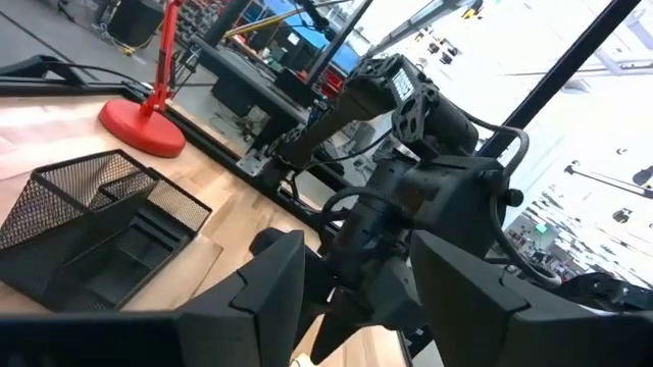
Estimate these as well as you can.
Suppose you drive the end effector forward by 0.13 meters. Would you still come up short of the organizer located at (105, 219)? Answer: yes
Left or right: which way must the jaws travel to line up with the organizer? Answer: My answer: left.
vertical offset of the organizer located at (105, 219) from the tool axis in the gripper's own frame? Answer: The gripper should go 0.082 meters down.
